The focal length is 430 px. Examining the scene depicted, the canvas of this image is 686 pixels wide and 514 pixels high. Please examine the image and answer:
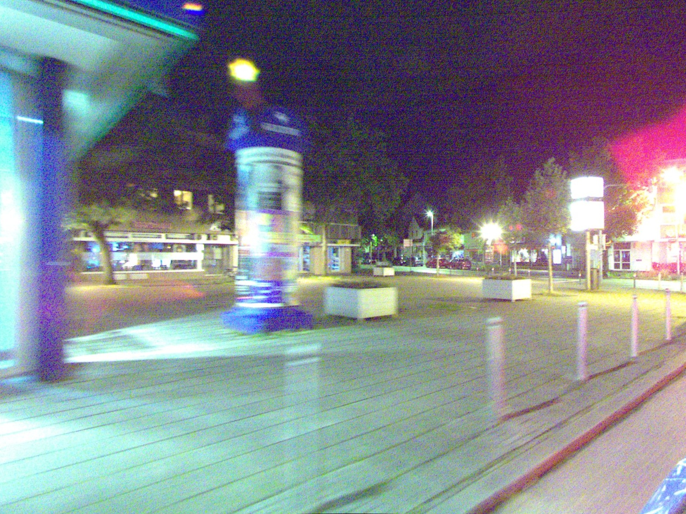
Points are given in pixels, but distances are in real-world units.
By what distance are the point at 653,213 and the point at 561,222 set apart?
26.0 metres

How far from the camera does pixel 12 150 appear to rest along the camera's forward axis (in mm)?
5060

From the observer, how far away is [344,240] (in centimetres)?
3901

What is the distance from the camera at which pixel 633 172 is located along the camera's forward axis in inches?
1422

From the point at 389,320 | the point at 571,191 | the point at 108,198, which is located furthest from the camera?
the point at 108,198

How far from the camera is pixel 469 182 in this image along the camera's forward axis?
54247 millimetres

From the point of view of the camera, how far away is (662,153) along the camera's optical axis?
35.5 m

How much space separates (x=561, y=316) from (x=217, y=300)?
10.2m

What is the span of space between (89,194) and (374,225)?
2965cm

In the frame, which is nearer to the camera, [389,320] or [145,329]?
[145,329]

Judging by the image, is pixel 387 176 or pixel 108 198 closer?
pixel 108 198

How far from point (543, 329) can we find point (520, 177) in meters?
56.9

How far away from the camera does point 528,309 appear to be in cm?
1163

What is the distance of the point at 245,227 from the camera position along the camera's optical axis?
26.8 ft

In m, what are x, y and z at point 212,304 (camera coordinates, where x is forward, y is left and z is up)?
(12.62, 3.85, -1.36)

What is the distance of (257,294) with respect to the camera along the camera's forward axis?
8.03m

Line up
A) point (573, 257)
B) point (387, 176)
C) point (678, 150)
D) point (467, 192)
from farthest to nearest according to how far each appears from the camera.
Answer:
point (467, 192)
point (573, 257)
point (678, 150)
point (387, 176)

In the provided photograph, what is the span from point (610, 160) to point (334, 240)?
80.6ft

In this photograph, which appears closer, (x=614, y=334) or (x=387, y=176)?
(x=614, y=334)

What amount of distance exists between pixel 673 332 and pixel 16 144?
10.3m

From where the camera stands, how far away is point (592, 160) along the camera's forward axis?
3973 cm

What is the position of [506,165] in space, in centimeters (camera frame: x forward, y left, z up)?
(5129, -1994, 1074)

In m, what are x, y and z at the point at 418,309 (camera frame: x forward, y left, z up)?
(11.40, -2.02, -1.37)
